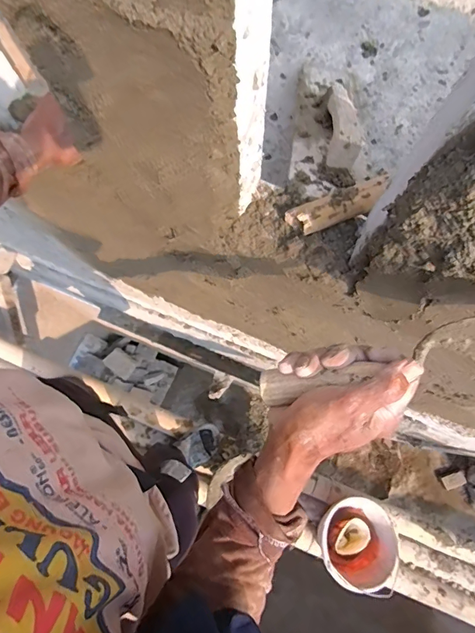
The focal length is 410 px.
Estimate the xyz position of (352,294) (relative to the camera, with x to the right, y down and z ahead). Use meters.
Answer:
(0.152, -0.029, 0.541)

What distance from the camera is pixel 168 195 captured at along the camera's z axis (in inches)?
18.61

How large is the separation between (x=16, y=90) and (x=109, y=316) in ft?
5.450

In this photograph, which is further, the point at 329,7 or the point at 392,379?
the point at 329,7

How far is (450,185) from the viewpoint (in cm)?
27.8

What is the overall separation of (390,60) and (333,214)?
579 millimetres

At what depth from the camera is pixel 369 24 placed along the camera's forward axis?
0.885 meters

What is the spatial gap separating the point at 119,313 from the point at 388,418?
182.5 centimetres

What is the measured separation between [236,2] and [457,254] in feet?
0.769

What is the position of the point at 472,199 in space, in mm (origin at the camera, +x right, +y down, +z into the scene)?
(151, -76, 264)

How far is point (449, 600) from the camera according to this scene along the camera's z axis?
1.308 m

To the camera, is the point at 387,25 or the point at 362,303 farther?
the point at 387,25

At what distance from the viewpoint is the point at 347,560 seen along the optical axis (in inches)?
49.89

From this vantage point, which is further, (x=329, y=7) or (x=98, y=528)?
(x=329, y=7)

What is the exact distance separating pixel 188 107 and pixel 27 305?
8.861 ft

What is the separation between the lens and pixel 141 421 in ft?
4.715

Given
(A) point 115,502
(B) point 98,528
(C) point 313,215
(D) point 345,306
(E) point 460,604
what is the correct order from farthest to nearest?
(E) point 460,604
(D) point 345,306
(C) point 313,215
(A) point 115,502
(B) point 98,528

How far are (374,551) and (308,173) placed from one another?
1.183 meters

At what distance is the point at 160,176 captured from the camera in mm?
433

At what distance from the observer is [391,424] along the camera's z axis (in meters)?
0.346

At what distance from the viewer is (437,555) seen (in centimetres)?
133.3

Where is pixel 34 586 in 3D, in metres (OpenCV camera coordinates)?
(-0.107, 0.143, 0.217)

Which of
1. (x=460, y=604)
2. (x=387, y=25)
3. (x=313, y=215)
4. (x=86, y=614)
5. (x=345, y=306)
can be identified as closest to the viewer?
(x=86, y=614)
